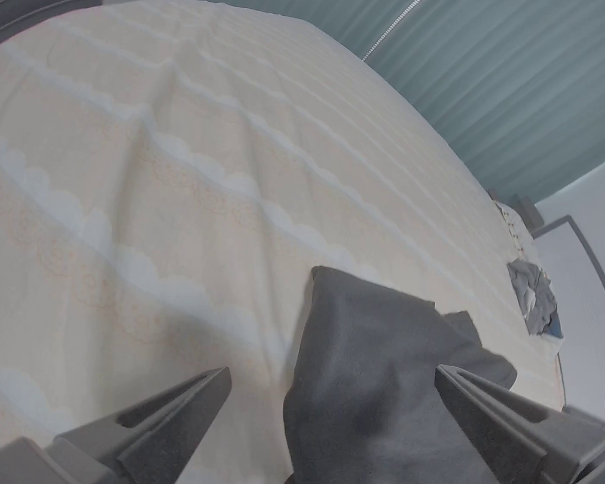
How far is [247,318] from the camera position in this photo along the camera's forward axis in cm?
10.6

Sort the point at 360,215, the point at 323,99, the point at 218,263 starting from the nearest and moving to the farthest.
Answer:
the point at 218,263 < the point at 360,215 < the point at 323,99

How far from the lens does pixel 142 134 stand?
4.79 inches

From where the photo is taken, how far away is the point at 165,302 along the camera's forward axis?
90mm

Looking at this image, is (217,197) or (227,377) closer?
(227,377)

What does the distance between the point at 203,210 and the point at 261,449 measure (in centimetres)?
12.4

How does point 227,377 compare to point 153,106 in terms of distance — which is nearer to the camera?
point 227,377

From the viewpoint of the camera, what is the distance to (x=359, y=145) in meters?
0.278

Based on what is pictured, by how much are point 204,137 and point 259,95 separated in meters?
0.104

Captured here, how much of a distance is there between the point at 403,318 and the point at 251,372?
11.1 cm

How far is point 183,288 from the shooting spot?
0.097 metres

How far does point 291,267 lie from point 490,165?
186.6 cm

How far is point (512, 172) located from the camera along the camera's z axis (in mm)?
1210

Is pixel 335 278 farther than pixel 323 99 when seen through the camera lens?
No

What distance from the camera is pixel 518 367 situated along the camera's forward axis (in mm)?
277

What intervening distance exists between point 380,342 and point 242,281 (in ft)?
0.308

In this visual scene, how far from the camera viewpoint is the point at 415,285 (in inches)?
7.81

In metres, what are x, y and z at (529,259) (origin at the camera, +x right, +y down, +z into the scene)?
(1.140, 0.061, 0.782)

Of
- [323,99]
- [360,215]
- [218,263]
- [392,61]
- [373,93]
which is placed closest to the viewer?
[218,263]

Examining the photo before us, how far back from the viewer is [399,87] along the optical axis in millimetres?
1163

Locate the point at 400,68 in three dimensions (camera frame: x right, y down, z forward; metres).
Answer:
(0.553, -1.066, 1.083)

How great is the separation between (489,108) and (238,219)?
1715 millimetres

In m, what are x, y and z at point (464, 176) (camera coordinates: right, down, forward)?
(0.655, -0.287, 0.761)
